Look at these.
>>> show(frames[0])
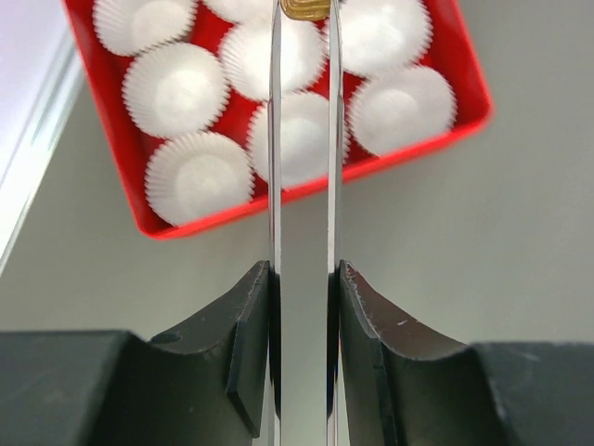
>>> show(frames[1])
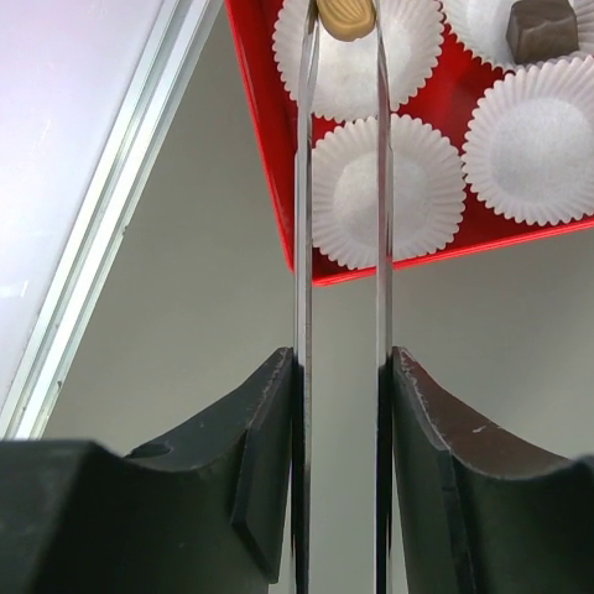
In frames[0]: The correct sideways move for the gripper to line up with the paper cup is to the left.
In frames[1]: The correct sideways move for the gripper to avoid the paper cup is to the left.
